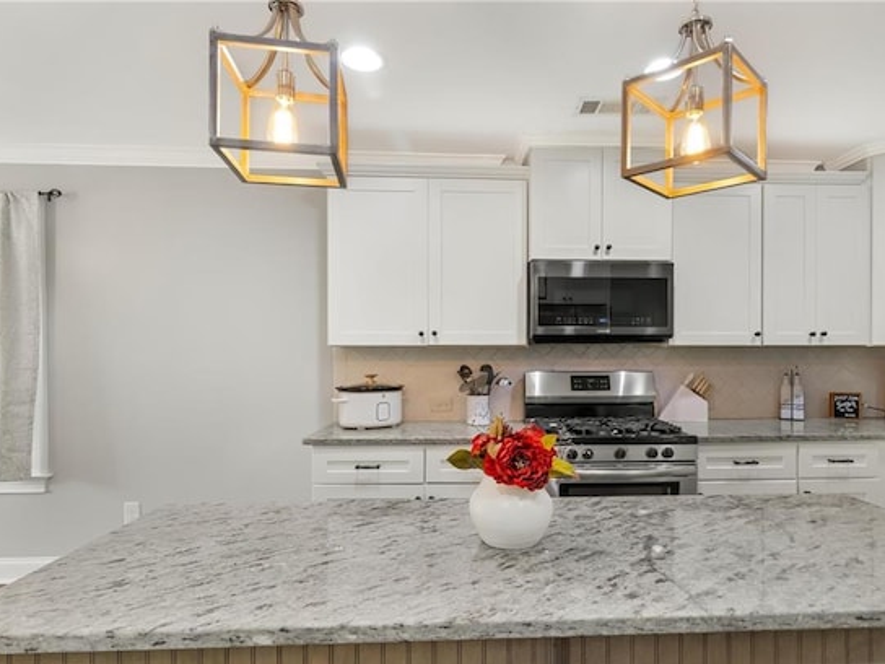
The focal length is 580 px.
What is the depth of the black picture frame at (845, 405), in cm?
355.7
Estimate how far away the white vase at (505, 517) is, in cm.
133.3
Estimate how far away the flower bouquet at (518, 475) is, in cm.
132.6
